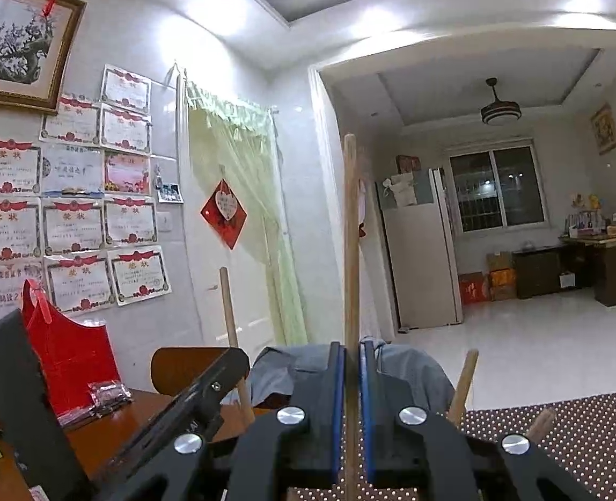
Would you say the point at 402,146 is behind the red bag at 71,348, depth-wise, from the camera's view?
Yes
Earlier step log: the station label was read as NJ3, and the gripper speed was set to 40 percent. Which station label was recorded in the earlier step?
The recorded station label was NJ3.
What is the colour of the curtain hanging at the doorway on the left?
The curtain is pale green.
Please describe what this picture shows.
The picture shows the interior of a home with certificates on the left wall, a curtained doorway, a refrigerator in the room beyond, and dark gripper parts and wooden sticks in the foreground.
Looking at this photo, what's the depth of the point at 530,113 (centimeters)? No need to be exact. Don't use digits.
Three hundred fifty-two centimetres
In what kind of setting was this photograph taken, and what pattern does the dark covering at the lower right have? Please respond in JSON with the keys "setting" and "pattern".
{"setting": "indoor room of a home", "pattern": "light polka dots"}
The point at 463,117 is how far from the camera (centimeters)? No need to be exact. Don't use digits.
Three hundred ninety centimetres
